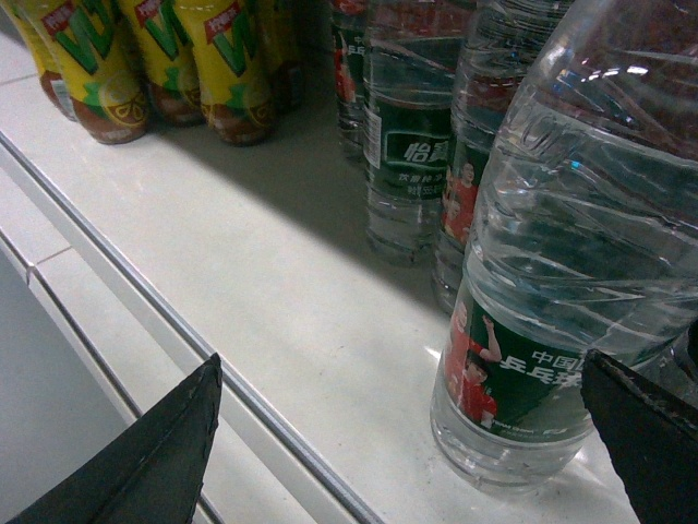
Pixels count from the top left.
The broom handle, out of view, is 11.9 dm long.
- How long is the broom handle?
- 11.9 dm
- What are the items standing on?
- A pale, smooth shelf
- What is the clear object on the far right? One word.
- Bottle
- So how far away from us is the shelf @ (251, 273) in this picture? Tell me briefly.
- Relative to the camera, the shelf @ (251, 273) sits at a depth of 12.0 inches.
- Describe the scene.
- Clear plastic bottles with green labels stand on the right of a pale, smooth surface, and yellow-labelled bottles are grouped at the back left. Two dark gripper fingers reach in from the bottom corners, with one close to the nearest bottle.
